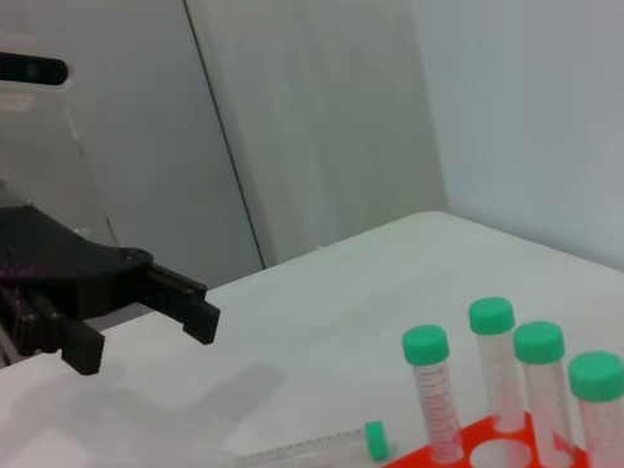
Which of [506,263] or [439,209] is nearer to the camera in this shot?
[506,263]

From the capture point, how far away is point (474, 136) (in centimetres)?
77.4

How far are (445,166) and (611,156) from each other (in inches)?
10.39

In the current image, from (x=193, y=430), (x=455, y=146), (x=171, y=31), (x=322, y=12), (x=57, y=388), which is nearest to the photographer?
(x=193, y=430)

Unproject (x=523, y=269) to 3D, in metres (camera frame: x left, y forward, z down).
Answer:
(-0.193, 0.695, 0.033)

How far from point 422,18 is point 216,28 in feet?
2.56

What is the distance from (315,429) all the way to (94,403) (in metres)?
0.21

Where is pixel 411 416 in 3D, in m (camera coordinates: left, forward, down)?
(-0.067, 0.518, 0.124)

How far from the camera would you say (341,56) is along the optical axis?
1.05 meters

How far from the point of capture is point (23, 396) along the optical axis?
686 millimetres

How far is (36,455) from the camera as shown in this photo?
584 millimetres

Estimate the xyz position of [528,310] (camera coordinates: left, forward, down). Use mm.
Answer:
(-177, 623, 62)

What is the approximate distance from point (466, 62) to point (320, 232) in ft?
2.20

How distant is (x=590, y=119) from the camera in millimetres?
613

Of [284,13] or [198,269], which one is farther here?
[198,269]

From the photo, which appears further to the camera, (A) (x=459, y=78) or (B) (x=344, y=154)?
(B) (x=344, y=154)

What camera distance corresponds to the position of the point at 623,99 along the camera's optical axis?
1.877ft

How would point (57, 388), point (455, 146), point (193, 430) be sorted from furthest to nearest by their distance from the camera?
point (455, 146)
point (57, 388)
point (193, 430)

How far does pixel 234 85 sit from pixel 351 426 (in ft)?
3.58

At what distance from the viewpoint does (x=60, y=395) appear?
0.67 meters

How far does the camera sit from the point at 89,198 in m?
1.57

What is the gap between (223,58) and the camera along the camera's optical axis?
1.51 m

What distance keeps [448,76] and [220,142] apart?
919mm
